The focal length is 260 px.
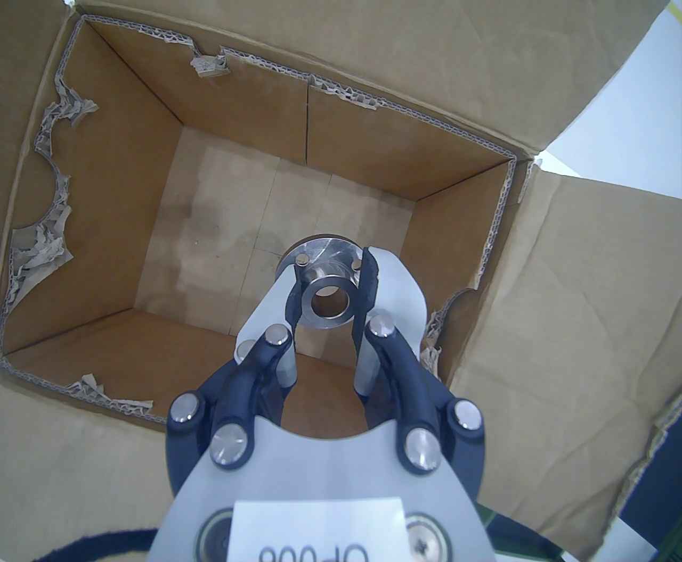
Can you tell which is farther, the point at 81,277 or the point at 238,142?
the point at 238,142

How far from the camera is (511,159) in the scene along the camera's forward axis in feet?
0.527

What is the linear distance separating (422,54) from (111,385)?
0.279 metres

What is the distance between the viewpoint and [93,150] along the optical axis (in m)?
0.177

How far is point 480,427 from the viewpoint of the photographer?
65 mm

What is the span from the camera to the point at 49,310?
18.0 centimetres

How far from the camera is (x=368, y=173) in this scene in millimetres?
265

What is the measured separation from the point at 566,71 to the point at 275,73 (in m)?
0.158

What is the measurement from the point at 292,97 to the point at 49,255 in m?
0.195

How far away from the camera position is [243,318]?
0.309 meters

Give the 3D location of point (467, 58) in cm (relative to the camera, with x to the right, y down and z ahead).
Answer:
(7.0, -11.0, 12.1)

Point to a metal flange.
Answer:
(319, 250)

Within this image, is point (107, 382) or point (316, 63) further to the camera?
point (107, 382)

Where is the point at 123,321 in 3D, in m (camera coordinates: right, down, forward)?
(-0.211, 0.049, 0.255)

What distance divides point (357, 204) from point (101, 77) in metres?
0.245

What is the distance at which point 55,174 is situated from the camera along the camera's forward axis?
154 millimetres

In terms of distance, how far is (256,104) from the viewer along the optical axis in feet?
0.616

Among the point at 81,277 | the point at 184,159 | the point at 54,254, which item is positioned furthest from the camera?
the point at 184,159
